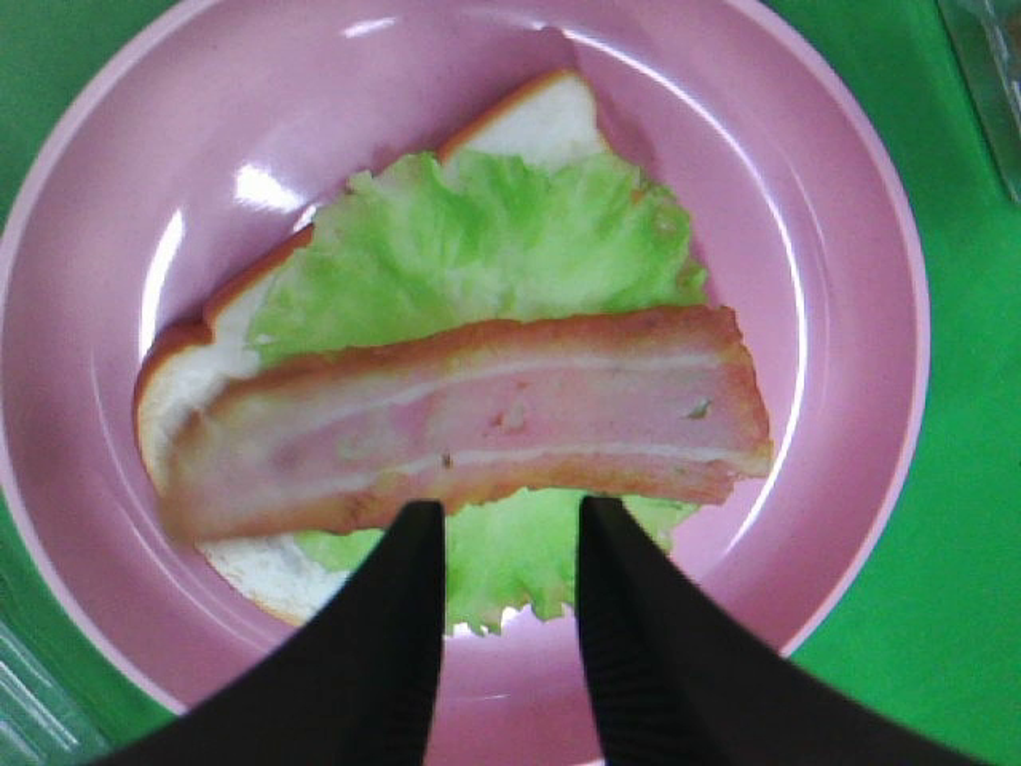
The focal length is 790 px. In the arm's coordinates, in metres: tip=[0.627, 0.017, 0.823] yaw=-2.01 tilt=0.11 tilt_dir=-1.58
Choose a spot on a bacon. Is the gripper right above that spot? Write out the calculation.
Bacon: at (480, 422)
Spot straight below the gripper: (476, 410)
Offset right in the image ≈ 0.001 m
Offset up in the image ≈ -0.003 m
Image right, in the arm's axes = (cos(yaw), sin(yaw)) = (cos(-2.01), sin(-2.01)) = (-0.425, -0.905)
Image up, in the arm's axes = (-sin(yaw), cos(yaw)) = (0.905, -0.425)
Move = offset right · image right + offset up · image up = 0.001 · (-0.425, -0.905) + (-0.003) · (0.905, -0.425) = (-0.003, 0.000) m
Target = tip + move = (0.627, 0.017) + (-0.003, 0.000) = (0.624, 0.017) m
Distance to move = √((-0.003)² + 0.000²) = 0.003 m
Lined up (within 0.02 m)? 0.003 < 0.02, so yes
